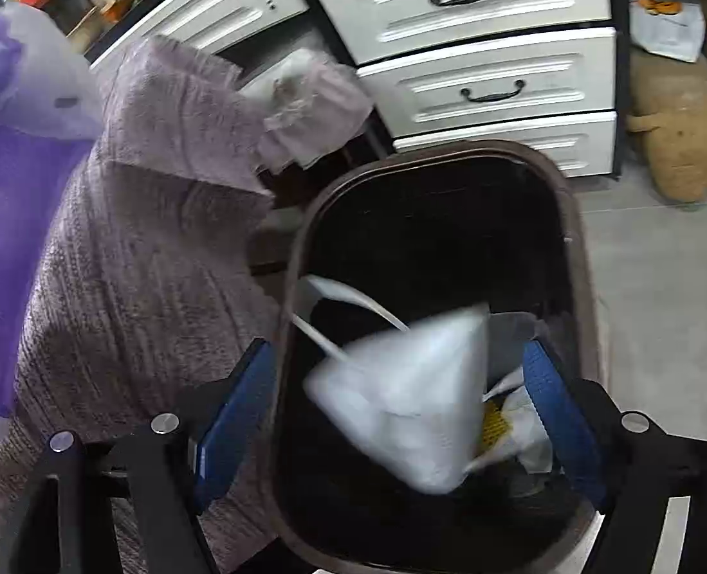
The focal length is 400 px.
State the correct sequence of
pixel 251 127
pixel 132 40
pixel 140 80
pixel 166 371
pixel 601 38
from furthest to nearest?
pixel 132 40
pixel 601 38
pixel 251 127
pixel 140 80
pixel 166 371

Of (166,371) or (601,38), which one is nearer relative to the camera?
(166,371)

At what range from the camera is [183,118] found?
26.4 cm

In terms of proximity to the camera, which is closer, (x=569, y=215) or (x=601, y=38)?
(x=569, y=215)

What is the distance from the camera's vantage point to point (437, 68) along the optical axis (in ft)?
1.85

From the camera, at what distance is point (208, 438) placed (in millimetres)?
77

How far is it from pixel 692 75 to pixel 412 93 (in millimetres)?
584

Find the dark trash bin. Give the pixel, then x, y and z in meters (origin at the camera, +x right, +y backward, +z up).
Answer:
[578,239], at (0.135, -0.210, 0.026)

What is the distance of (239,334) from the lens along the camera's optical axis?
0.26m

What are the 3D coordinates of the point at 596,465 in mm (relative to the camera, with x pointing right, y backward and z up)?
(48, -64, -38)

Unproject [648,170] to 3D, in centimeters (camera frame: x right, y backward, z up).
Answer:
(66.7, -68.6, 25.3)

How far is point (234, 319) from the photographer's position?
0.26m

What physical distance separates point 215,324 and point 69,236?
0.358 ft

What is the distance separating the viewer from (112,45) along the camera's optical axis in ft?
1.97

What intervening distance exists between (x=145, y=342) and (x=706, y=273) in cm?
88.2

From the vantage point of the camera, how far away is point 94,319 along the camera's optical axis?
0.567 feet

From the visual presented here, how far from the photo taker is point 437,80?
0.59 metres

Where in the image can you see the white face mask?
[413,400]

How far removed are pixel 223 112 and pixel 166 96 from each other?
2.33 inches
